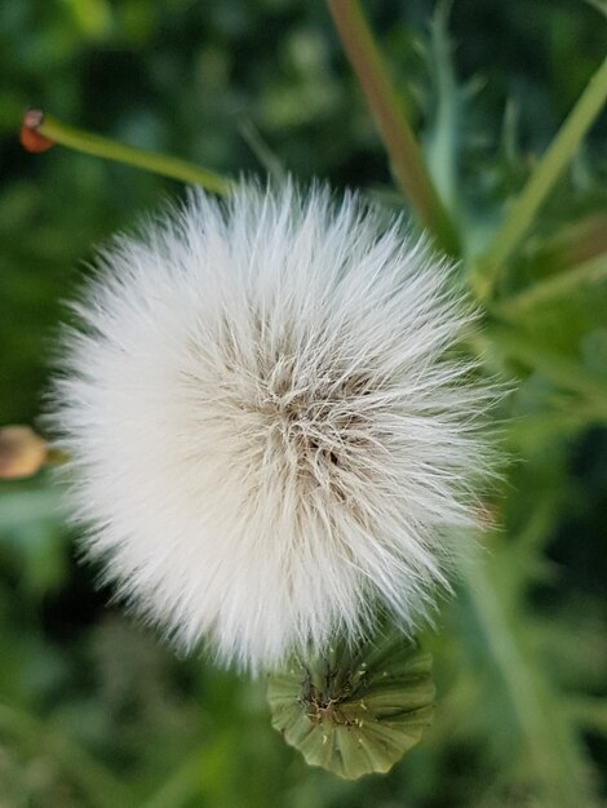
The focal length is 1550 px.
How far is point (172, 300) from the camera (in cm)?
10.5
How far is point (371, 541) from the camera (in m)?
0.098
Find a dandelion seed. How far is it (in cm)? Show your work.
Position in the image: (270, 421)
Opposite edges: (251, 189), (289, 653)
Span in the image = √((289 − 251)² + (653 − 189)²) = 466 px
True span ≈ 3.1 cm
Distance from the camera = focal length × true span ÷ span in the image = 1550 × 3.1 ÷ 466 = 10.3 cm
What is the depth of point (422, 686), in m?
0.094
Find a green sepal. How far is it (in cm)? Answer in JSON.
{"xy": [355, 705], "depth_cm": 9.2}
